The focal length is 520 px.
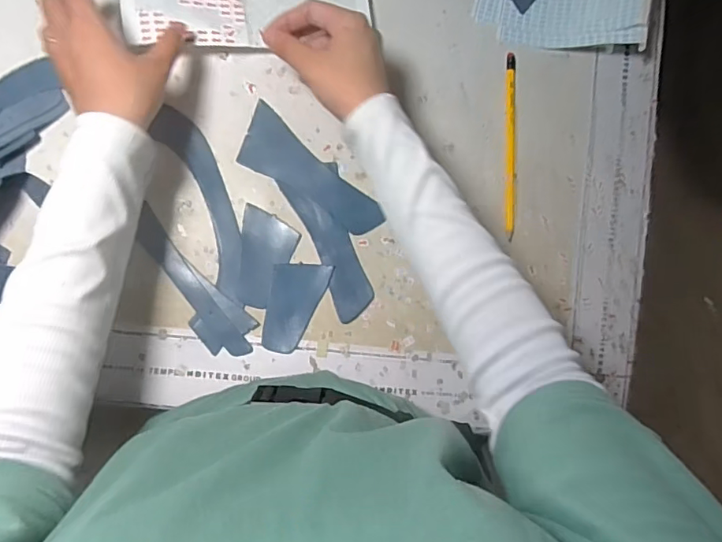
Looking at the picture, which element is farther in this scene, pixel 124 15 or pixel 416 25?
pixel 416 25

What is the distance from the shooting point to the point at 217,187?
0.455 meters

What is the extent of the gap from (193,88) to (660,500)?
444mm

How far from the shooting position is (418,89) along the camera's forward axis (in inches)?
19.33

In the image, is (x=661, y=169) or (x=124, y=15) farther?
(x=661, y=169)

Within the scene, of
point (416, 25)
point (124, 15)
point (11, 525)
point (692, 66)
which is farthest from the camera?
point (692, 66)

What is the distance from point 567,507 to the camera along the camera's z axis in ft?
0.803

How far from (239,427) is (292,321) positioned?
17.1 cm

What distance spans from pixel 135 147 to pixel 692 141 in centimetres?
176.6

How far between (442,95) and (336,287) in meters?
0.208

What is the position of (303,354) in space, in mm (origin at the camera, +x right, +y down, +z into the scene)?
(-51, 74, 461)

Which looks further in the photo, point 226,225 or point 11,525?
point 226,225

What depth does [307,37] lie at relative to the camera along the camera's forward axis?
1.384 feet

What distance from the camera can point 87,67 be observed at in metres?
0.355

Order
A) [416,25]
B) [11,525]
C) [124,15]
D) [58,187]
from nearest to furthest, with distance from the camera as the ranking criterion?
[11,525], [58,187], [124,15], [416,25]

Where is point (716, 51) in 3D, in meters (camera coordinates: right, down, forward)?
(1.067, -0.660, 1.565)

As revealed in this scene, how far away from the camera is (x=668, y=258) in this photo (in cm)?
165.0

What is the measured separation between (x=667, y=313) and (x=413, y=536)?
1694 mm

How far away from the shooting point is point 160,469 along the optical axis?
24.5cm

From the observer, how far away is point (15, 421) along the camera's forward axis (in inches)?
11.75

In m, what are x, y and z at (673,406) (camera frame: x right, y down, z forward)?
(0.982, 0.427, 1.637)

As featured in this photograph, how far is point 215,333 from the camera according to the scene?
1.485ft

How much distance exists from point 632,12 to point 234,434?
48.9 centimetres
